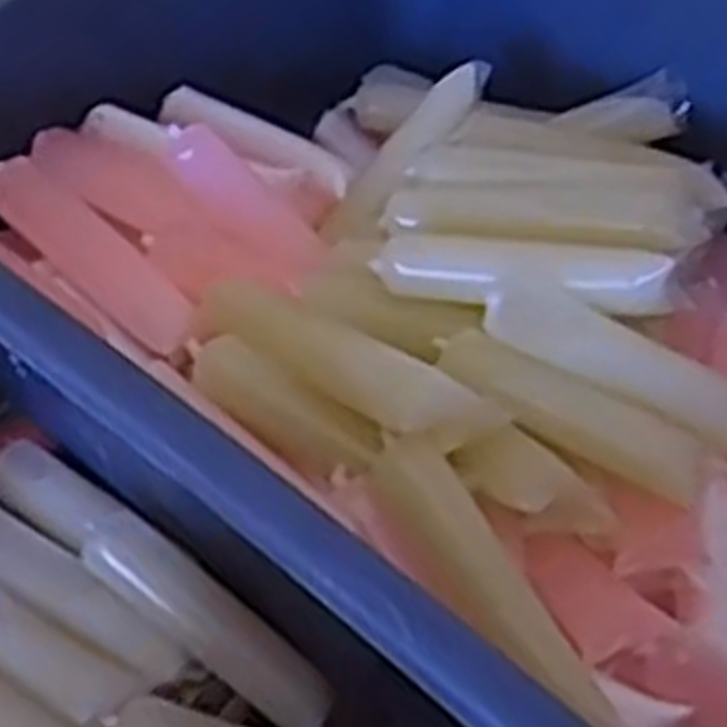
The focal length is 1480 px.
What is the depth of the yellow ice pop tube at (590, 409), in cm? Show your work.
Opposite edges: (440, 350), (705, 479)
Actual size ~ 10.5 cm
Apparent size = sqrt((705 - 440)**2 + (479 - 350)**2) = 295 px
Depth = focal length * actual size / apparent size = 1480 * 10.5 / 295 = 52.7 cm
